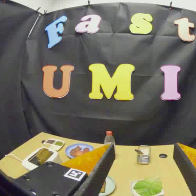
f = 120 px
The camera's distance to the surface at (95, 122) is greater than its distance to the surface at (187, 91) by 0.24 meters.
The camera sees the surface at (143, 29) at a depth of 0.82 meters.
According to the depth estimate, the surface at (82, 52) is 0.96 meters from the camera.
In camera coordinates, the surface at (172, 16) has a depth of 0.73 meters.
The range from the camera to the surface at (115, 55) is 0.89 meters.
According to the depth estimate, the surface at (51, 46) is 1.03 meters from the camera.
